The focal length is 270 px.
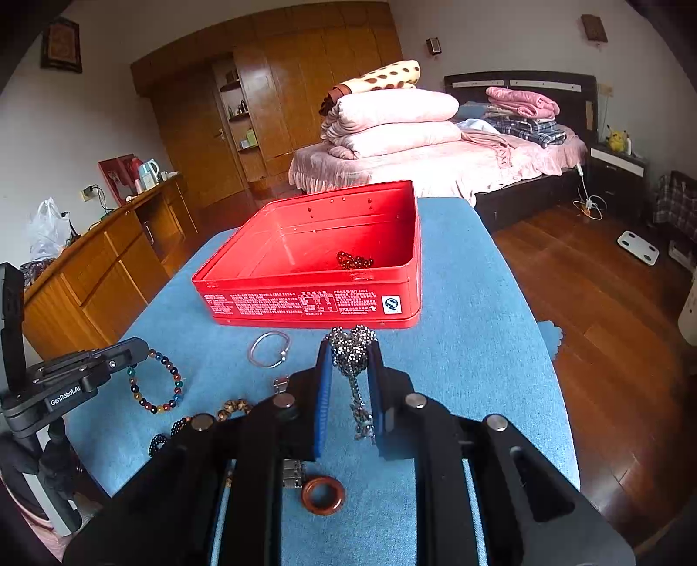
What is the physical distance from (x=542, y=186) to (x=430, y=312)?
1.601m

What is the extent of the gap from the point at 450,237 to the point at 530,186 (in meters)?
1.324

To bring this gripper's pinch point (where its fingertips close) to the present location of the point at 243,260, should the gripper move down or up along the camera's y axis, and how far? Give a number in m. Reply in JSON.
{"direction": "up", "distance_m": 0.074}

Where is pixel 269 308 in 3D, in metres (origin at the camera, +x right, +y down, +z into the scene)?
(-0.081, 0.022, 0.264)

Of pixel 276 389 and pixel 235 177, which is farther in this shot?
pixel 235 177

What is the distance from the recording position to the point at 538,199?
1277 mm

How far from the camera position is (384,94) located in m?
1.001

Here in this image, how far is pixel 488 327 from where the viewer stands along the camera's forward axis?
0.718 ft

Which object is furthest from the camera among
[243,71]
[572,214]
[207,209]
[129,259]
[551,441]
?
[207,209]

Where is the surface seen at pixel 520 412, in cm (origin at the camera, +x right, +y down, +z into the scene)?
(12.4, 9.1, 14.8)

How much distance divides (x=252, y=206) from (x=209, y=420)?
3203mm

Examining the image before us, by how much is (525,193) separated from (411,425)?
159.8cm

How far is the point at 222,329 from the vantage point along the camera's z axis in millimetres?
302

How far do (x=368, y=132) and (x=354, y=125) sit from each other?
8.0 cm

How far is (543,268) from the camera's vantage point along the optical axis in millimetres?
997

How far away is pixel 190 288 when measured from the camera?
41.0 cm

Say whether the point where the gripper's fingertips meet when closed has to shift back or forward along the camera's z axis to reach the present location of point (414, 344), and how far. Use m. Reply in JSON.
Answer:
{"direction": "forward", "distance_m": 0.096}

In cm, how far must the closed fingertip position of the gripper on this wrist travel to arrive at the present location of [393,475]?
9.1

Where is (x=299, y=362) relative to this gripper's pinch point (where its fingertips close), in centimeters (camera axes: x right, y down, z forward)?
(-4.7, 3.4, 10.9)

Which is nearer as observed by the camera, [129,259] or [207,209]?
[129,259]

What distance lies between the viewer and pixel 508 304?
0.764 feet

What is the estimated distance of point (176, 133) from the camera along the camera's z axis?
2822 millimetres

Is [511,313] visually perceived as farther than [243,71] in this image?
No

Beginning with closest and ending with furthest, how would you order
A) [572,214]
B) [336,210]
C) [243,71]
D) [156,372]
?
[156,372] → [336,210] → [572,214] → [243,71]

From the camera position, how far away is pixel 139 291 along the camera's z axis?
0.989 metres

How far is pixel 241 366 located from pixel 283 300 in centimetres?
8.2

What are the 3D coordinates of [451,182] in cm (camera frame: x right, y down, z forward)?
(44.0, -44.5, 102.8)
